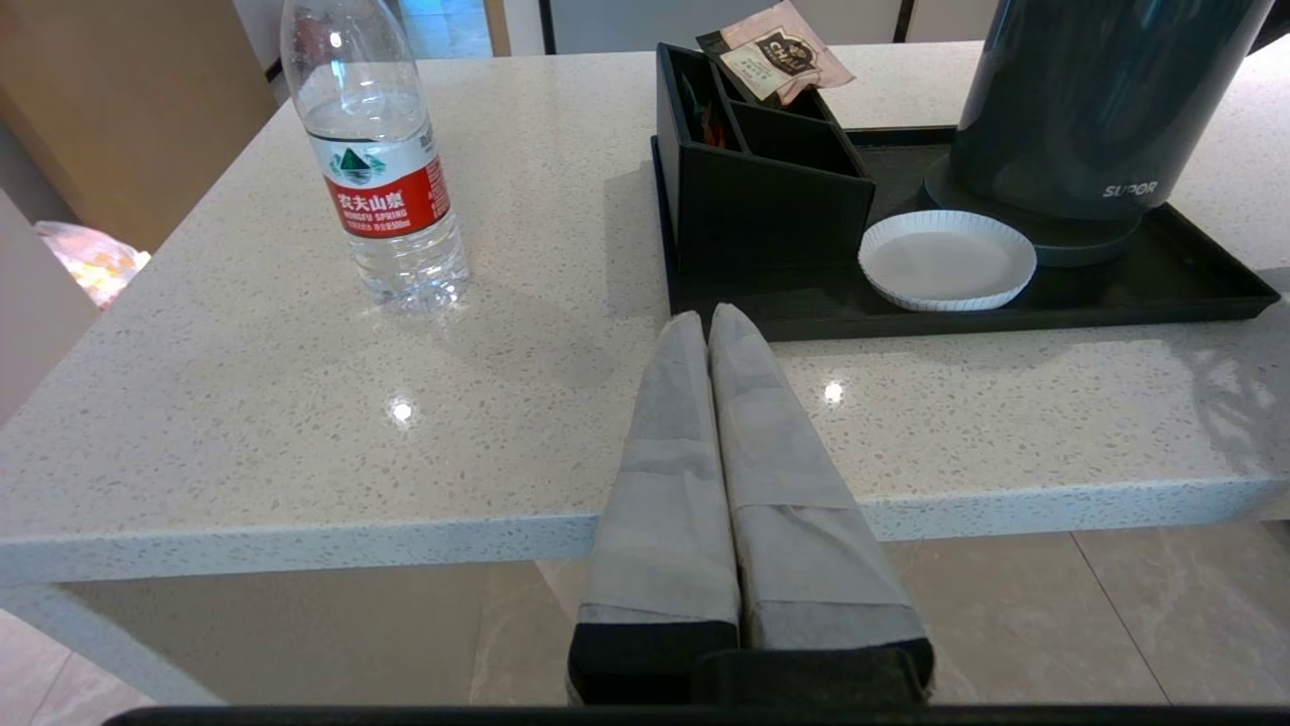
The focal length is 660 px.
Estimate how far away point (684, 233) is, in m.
0.386
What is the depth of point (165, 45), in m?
1.840
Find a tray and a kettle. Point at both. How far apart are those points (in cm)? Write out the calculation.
Tray: at (1008, 318), depth ≈ 36.9 cm
Kettle: at (1088, 101), depth ≈ 36.1 cm
Gap in the image plane ≈ 12.6 cm
Depth gap = 36.9 - 36.1 = 0.8 cm
Distance = √(gap in the image plane² + depth gap²) = √(12.6² + 0.8²) = 12.6 cm
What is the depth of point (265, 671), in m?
0.494
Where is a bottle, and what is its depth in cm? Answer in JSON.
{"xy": [378, 171], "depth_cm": 30.0}
